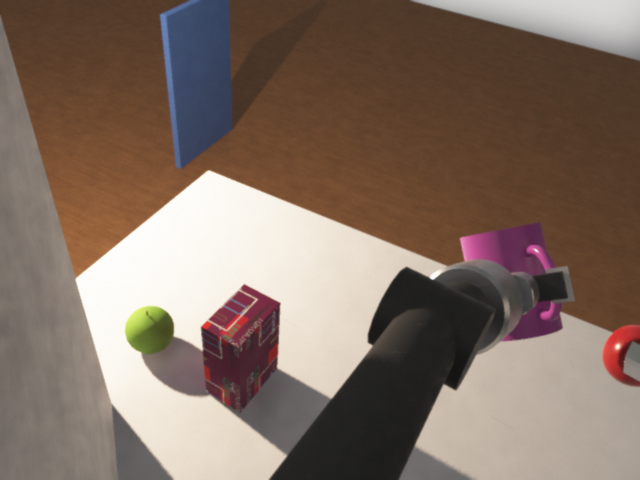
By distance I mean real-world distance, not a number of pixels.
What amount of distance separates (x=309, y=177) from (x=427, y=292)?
252.9 cm

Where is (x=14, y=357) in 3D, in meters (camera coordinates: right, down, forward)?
(-0.181, 0.070, 0.348)

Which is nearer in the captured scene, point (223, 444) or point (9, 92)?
point (9, 92)

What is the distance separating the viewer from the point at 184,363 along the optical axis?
0.930 metres

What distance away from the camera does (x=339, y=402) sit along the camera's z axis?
0.861 feet

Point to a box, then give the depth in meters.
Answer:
(241, 346), 0.773 meters

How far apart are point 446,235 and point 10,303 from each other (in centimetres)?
239.0

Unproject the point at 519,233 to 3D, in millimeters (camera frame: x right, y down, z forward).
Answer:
(201, -7, 593)

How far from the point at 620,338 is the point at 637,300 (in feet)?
6.628

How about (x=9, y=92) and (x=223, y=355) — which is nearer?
(x=9, y=92)

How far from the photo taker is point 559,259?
256.7 centimetres

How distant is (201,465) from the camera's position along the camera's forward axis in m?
0.809

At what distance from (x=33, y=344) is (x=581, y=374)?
86.4 cm

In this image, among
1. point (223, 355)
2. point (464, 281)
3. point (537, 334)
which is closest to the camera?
point (464, 281)

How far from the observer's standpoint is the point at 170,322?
92.2 centimetres

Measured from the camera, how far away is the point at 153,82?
344.2 centimetres

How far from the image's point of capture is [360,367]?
298 mm

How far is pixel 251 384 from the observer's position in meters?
0.864
